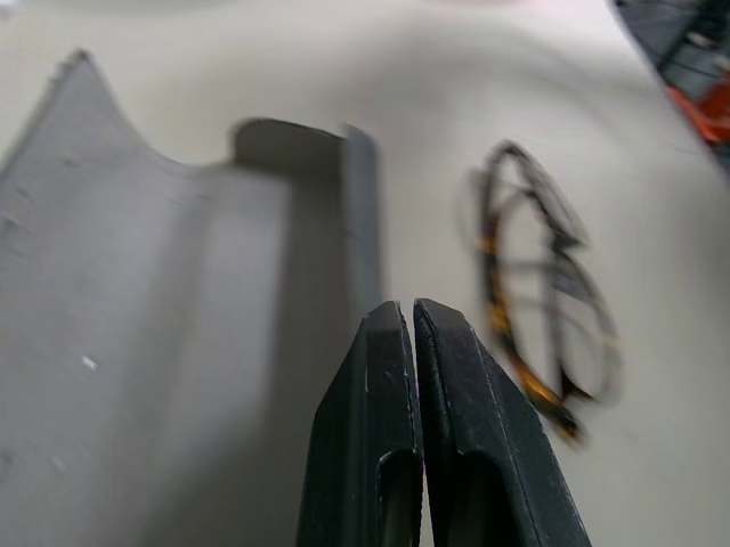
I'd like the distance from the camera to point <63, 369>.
Its depth is about 4.8 in.
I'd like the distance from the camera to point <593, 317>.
Its depth is about 6.9 in.
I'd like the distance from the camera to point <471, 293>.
Its depth is about 6.8 in.
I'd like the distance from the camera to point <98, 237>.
Its depth is about 5.8 in.
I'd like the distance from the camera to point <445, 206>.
Its depth is about 7.8 in.
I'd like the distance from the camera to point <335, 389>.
Its depth is about 2.7 in.
